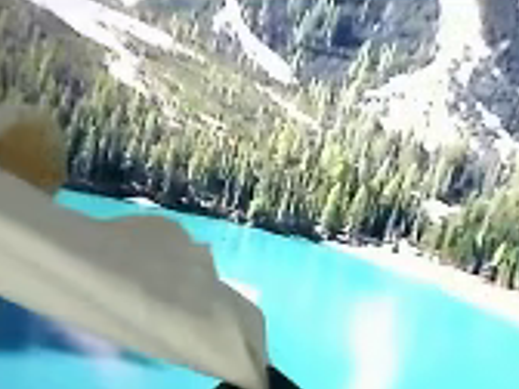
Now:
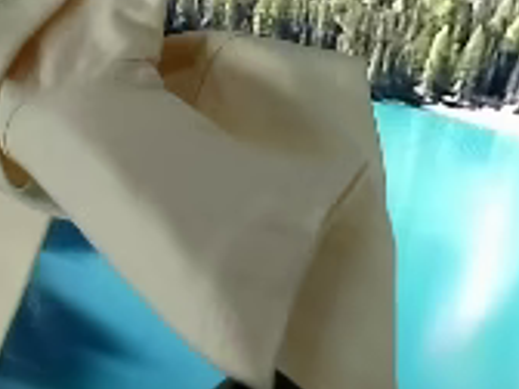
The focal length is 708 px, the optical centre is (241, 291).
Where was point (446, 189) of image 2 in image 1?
[339, 308]
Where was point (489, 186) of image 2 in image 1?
[373, 307]
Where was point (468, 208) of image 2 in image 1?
[356, 324]
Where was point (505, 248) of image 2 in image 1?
[385, 358]
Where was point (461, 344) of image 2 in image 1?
out of view
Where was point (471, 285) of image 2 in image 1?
out of view
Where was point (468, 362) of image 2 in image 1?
out of view
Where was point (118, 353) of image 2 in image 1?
out of view
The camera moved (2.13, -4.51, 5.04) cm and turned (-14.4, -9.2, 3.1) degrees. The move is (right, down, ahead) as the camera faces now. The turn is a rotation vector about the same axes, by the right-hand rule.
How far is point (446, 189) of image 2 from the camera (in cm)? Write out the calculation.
In image 1: (339, 308)
Lens distortion: small
Corrected for the turn = (339, 308) rotated by (14.4, 9.2, -3.1) degrees = (459, 115)
Disparity in y = 115 − 189 = -74 px
Pixels from centre = 115 − 291 = -176 px
Depth = (focal length × move down − pixels from centre × move ahead) ÷ disparity = (708 × (-4.51) − (-176) × 5.04) ÷ (-74) = (-3193.08 − (-887.04)) ÷ (-74) = -2306.04 ÷ (-74) = 31.2 cm
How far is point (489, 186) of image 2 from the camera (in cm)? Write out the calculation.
In image 1: (373, 307)
Lens distortion: small
Corrected for the turn = (373, 307) rotated by (14.4, 9.2, -3.1) degrees = (497, 111)
Disparity in y = 111 − 186 = -75 px
Pixels from centre = 111 − 291 = -180 px
Depth = (focal length × move down − pixels from centre × move ahead) ÷ disparity = (708 × (-4.51) − (-180) × 5.04) ÷ (-75) = (-3193.08 − (-907.2)) ÷ (-75) = -2285.88 ÷ (-75) = 30.5 cm
